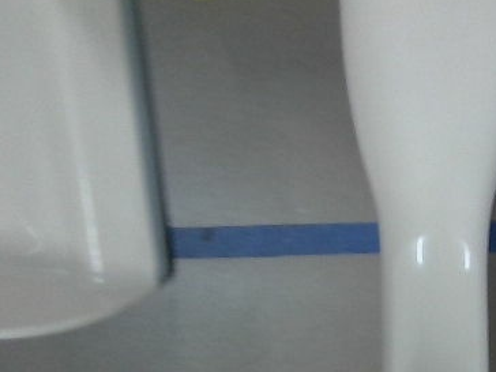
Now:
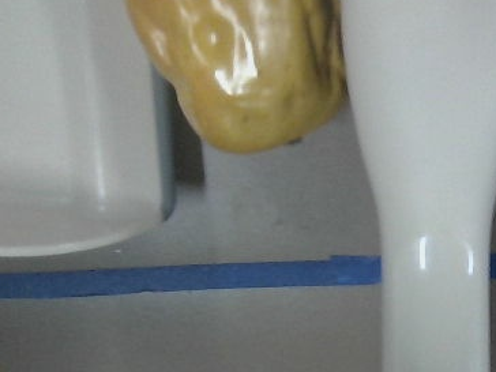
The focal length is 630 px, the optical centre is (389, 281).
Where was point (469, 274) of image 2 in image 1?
moved
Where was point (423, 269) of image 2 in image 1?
moved
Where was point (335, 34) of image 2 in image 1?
out of view
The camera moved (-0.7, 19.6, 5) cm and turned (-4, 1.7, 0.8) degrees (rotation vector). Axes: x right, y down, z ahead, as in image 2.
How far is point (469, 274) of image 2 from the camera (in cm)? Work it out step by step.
Same point in image 1: it moved, so can't triangulate
Depth ≈ 13.1 cm
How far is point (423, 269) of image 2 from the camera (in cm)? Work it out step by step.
Same point in image 1: it moved, so can't triangulate
Depth ≈ 13.1 cm
